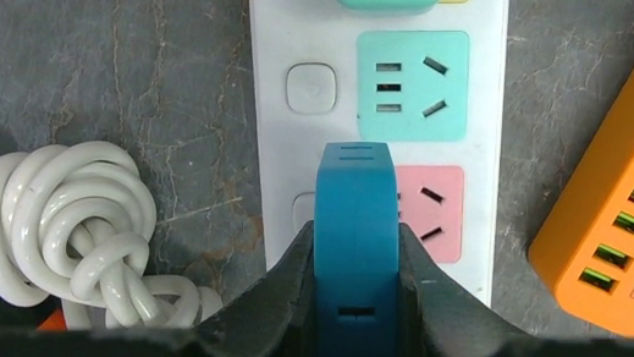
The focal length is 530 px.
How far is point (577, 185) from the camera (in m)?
0.190
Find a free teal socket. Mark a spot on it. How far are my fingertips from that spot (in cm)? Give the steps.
Where the fingertips would meet: at (359, 231), depth ≈ 14.9 cm
Free teal socket: at (413, 62), depth ≈ 16.1 cm
Forward = object depth - fingertip depth = 16.1 - 14.9 = 1.2 cm
Right of the fingertips ≈ 1.6 cm
Down from the fingertips ≈ -5.0 cm
Total distance = √(forward² + right² + down²) = √(1.2² + 1.6² + (-5.0)²) = 5.4 cm
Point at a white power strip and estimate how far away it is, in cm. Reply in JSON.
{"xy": [306, 29], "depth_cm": 15.9}
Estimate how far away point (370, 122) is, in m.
0.166
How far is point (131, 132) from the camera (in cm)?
20.1
